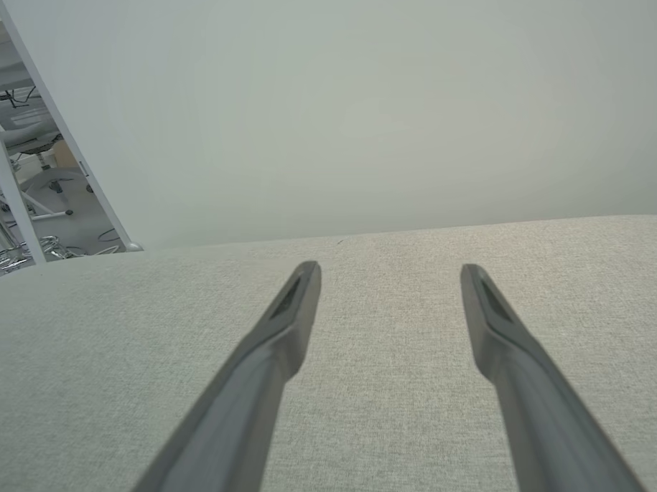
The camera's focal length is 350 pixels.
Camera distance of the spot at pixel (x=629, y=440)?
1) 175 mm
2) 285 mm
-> 1
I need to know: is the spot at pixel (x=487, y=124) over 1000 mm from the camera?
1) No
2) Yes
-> 1
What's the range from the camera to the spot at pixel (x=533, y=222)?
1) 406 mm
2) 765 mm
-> 1
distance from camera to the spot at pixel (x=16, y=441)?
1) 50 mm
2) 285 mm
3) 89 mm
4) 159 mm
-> 2
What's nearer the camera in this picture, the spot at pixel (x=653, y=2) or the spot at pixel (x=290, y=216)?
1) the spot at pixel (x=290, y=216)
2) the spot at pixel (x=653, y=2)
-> 2
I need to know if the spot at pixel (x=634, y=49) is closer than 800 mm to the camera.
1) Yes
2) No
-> 1
